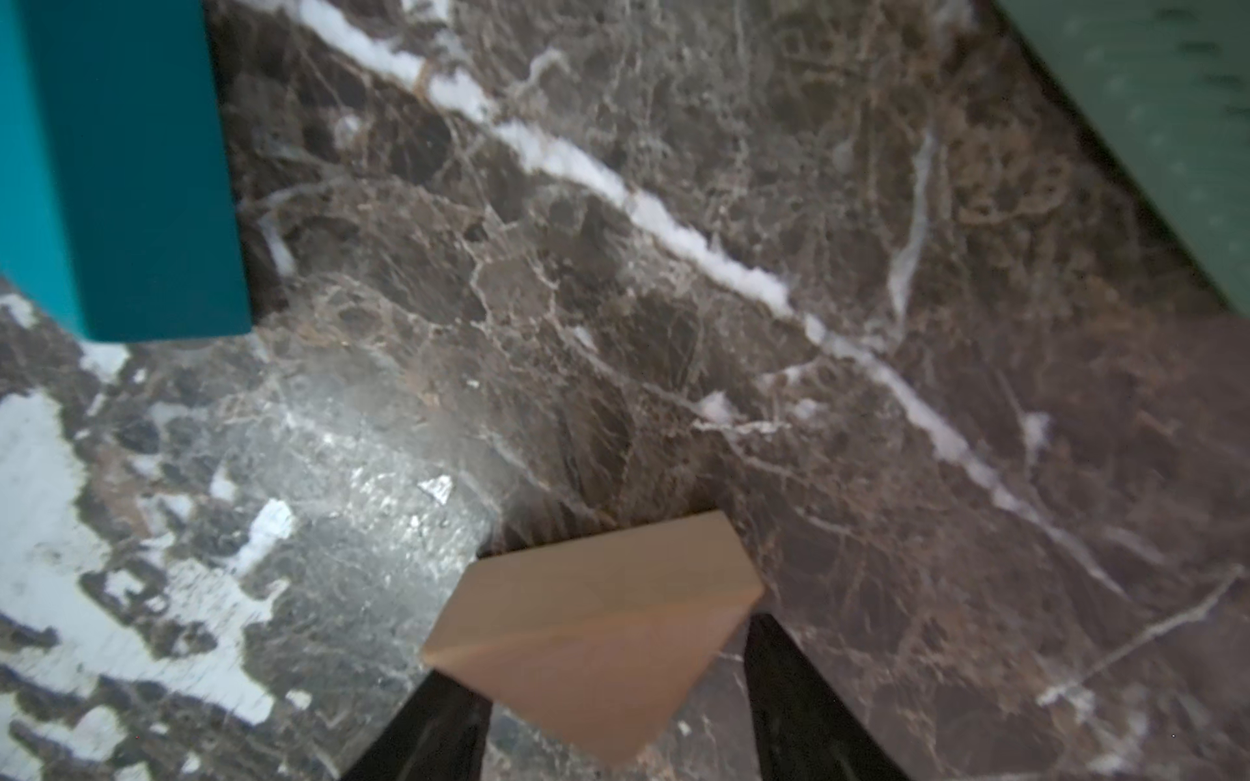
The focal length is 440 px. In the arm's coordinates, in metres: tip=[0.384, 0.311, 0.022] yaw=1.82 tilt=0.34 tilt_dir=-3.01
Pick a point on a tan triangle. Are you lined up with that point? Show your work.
Tan triangle: pixel (594, 629)
Spot straight below the gripper: (621, 614)
Gap right in the image ≈ -0.005 m
Gap up in the image ≈ 0.016 m (as if seen from straight overhead; perspective puts the point's pixel below the landing spot)
Image right, in the arm's axes = (cos(yaw), sin(yaw)) = (cos(1.82), sin(1.82)) = (-0.247, 0.969)
Image up, in the arm's axes = (-sin(yaw), cos(yaw)) = (-0.969, -0.247)
Move = gap right × image right + gap up × image up = -0.005 × (-0.247, 0.969) + 0.016 × (-0.969, -0.247) = (-0.014, -0.009) m
New position = tip + move = (0.384, 0.311) + (-0.014, -0.009) = (0.370, 0.302) m
Distance to move = √((-0.014)² + (-0.009)²) = 0.017 m
Lined up (within 0.02 m)? 0.017 < 0.02, so yes
